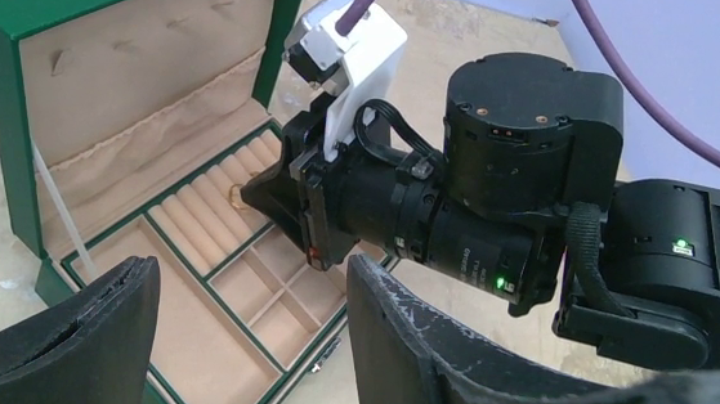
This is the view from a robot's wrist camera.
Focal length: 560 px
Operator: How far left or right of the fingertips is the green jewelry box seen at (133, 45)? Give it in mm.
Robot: Left: 75 mm.
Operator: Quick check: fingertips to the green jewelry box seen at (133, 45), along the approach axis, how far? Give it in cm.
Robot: 18.4 cm.
